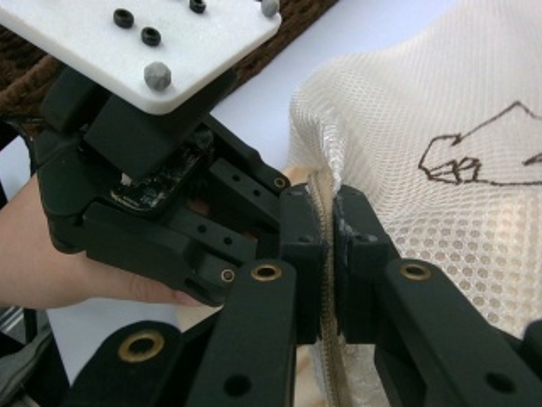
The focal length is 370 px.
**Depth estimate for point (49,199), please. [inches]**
About 4.9 in

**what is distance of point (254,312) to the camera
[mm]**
About 61 mm

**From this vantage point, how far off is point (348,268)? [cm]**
About 7.9 cm

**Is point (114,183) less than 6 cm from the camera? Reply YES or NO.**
NO

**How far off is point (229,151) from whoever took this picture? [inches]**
About 6.4 in

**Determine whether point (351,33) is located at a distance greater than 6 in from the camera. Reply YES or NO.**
YES

